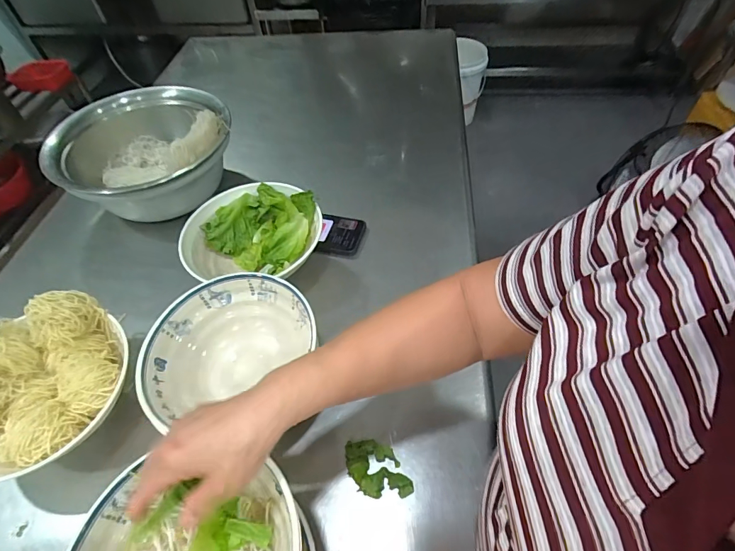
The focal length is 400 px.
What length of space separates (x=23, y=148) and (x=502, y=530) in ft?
7.305

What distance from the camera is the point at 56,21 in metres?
2.100

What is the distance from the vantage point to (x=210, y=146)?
0.714 m

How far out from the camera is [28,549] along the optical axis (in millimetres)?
461

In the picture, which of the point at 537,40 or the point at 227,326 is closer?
the point at 227,326

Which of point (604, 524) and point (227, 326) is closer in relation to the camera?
point (604, 524)

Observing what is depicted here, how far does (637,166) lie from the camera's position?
157.9 centimetres

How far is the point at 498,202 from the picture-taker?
1.847m

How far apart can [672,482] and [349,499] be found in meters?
0.381

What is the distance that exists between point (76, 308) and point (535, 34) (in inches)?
104.96

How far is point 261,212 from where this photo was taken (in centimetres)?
67.1

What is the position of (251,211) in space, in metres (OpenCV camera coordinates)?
(-0.193, -0.107, 0.671)

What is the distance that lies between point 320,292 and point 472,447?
1.023 ft

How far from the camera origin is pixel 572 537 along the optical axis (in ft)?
0.634

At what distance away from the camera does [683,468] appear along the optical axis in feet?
0.554

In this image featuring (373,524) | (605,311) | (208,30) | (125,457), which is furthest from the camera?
(208,30)

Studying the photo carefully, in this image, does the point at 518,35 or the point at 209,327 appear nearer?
the point at 209,327

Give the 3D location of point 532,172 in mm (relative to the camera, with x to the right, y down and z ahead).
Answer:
(796, -498, 1933)

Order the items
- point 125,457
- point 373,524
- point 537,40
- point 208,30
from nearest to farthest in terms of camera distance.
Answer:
point 373,524 → point 125,457 → point 208,30 → point 537,40

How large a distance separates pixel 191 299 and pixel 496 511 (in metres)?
0.432

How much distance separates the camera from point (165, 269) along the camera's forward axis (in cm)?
71.9

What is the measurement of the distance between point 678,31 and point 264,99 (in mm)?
2127

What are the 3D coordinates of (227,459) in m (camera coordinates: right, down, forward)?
(-0.102, 0.134, 0.292)
